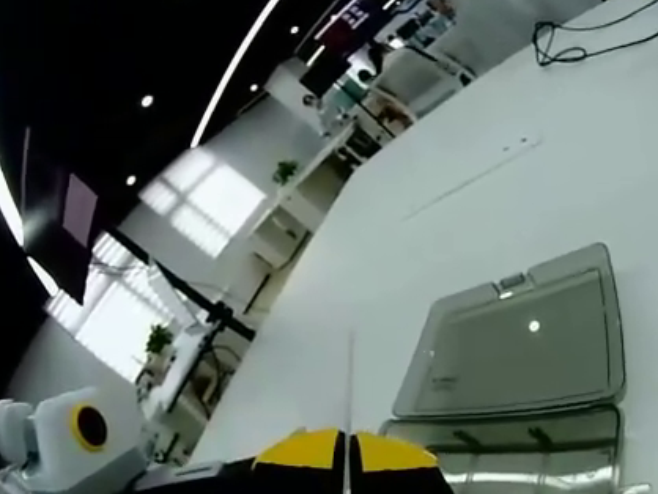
### Which is nearer in depth, the open box at (520, 479) or pixel (288, 208)?
the open box at (520, 479)

### I'd like to know the distance between pixel (288, 208) and the open box at (520, 479). (in metres)
approx. 4.04m

### Checking: how far is pixel (222, 446) from my camera right now (metres)?
approx. 0.52m

### Give me the direct distance from pixel (381, 154) to pixel (222, 446). (in metres)
approx. 0.99m

